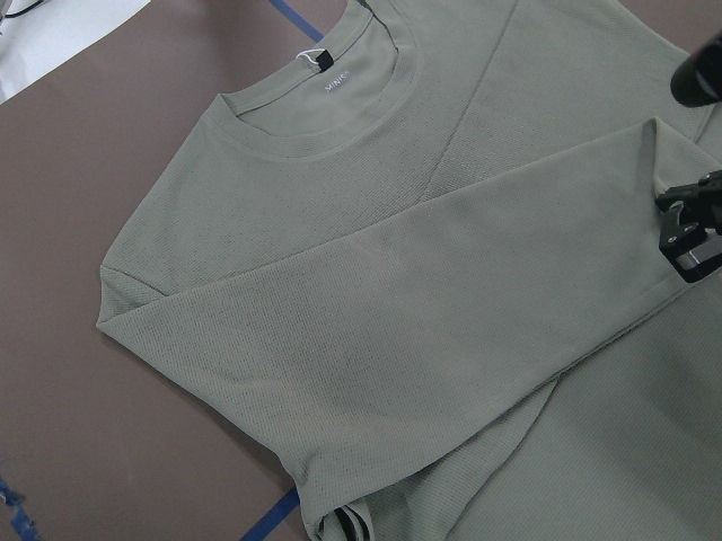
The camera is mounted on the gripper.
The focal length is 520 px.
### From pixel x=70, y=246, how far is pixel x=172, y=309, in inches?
3.8 inches

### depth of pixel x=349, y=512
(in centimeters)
32.0 centimeters

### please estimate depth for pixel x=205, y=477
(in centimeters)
33.6 centimeters

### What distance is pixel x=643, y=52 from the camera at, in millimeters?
453 millimeters

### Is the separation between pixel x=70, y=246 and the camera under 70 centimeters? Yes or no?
yes

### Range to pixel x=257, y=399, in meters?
0.352 meters

